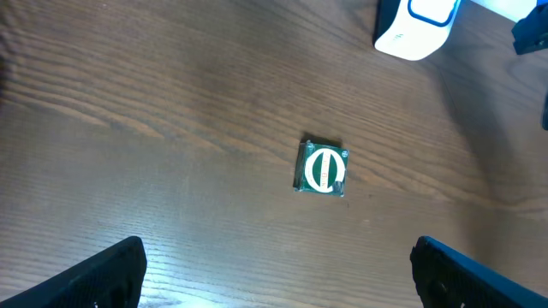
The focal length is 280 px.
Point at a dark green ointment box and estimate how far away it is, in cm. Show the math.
Pixel: (322, 159)
Edge pixels: (296, 165), (346, 171)
Size in the image = √((346 - 296)² + (171 - 165)²) = 50 px
True size ≈ 6.6 cm
Distance = focal length × true size / size in the image = 280 × 6.6 / 50 = 37.0 cm
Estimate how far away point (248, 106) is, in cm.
36.1
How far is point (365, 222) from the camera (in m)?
0.40
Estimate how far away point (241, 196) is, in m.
0.35
